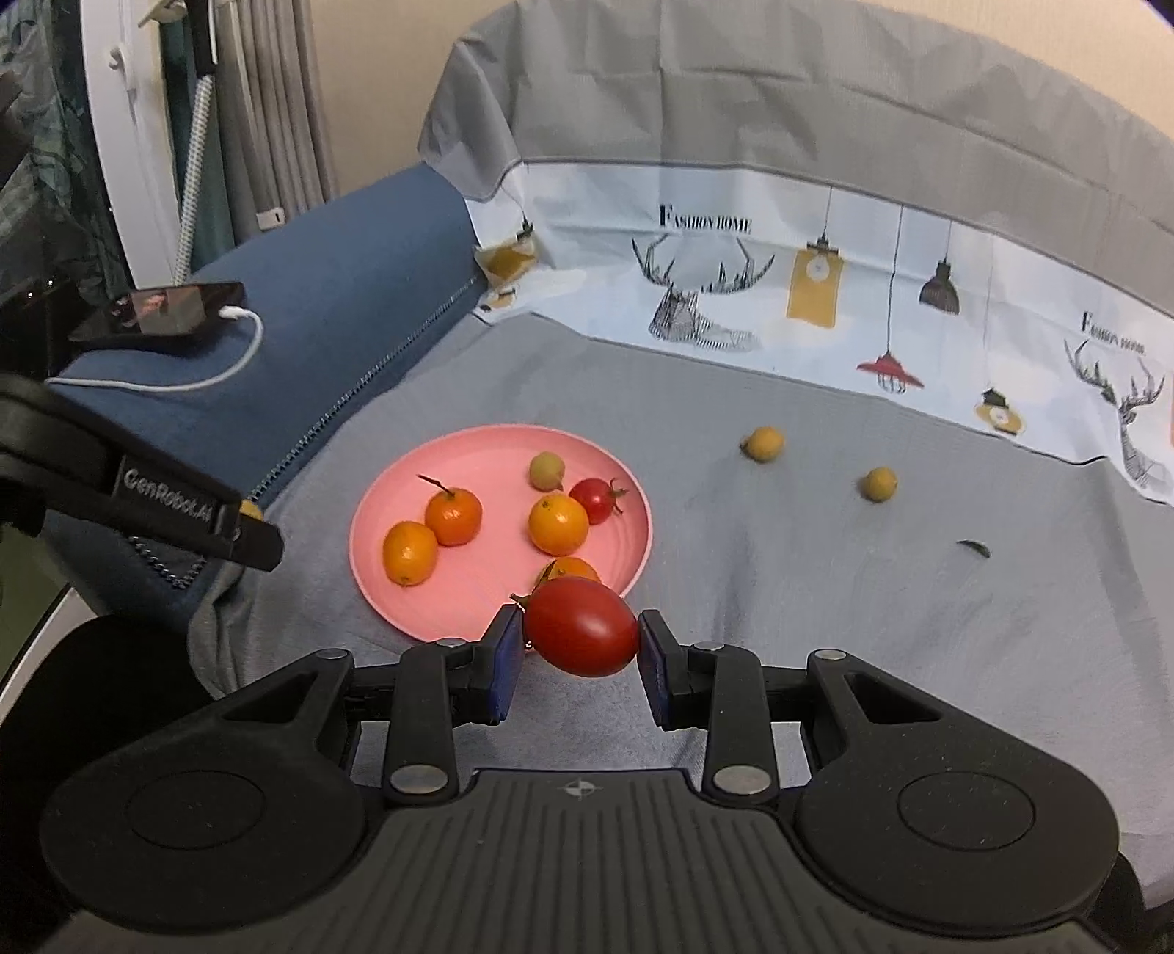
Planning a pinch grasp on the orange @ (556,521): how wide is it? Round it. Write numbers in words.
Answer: Four centimetres.
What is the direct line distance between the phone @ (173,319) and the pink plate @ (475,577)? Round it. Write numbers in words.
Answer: Twenty-eight centimetres.
